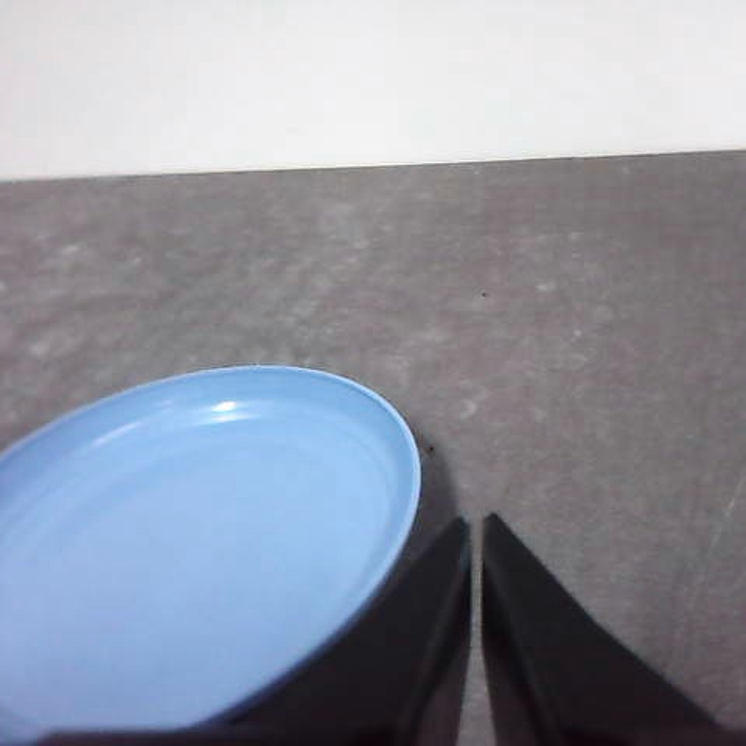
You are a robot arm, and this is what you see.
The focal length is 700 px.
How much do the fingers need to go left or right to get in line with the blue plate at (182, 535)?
Left by 4.8 inches.

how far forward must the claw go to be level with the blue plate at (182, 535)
5.8 inches.

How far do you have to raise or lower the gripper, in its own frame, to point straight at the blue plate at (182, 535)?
Down by 4.0 inches.

